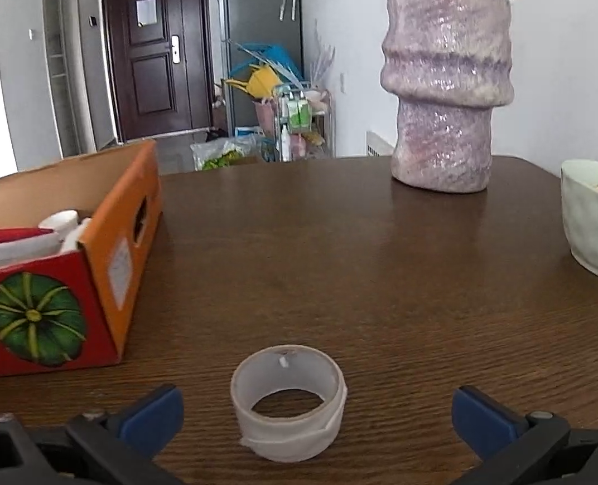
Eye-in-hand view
When the surface at (497, 12) and the surface at (91, 42) are compared by distance to the camera, the closer is the surface at (497, 12).
Measured from the camera, the surface at (208, 436) is 16.0 cm away.
Comparing how far the surface at (167, 464) and the surface at (399, 322) are from the camera, the farther is the surface at (399, 322).
Of the surface at (260, 108) and the surface at (462, 352), the one in front from the camera's view is the surface at (462, 352).
Measured point to point, the surface at (91, 42) and the surface at (260, 108) are 247.3 cm apart.
